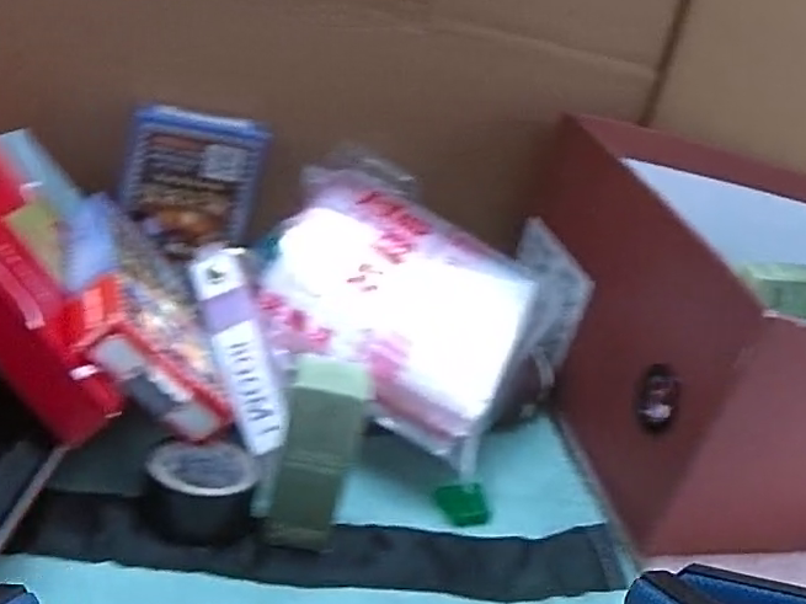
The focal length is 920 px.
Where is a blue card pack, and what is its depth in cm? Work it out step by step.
Pixel: (196, 169)
Endpoints: (122, 164), (256, 192)
Apparent size = sqrt((256 - 122)^2 + (192 - 164)^2) = 137 px
True size: about 6.2 cm
Distance from the camera = focal length * true size / apparent size = 920 * 6.2 / 137 = 41.6 cm
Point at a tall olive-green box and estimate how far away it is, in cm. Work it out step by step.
Pixel: (319, 445)
Endpoints: (281, 445), (354, 465)
Apparent size = sqrt((354 - 281)^2 + (465 - 445)^2) = 76 px
True size: about 2.3 cm
Distance from the camera = focal length * true size / apparent size = 920 * 2.3 / 76 = 27.8 cm
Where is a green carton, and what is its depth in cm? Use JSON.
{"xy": [799, 286], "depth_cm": 40.2}
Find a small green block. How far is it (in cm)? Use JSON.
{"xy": [463, 503], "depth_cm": 33.1}
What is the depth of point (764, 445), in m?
0.30
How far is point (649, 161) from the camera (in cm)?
43.3
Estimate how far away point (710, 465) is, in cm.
30.1
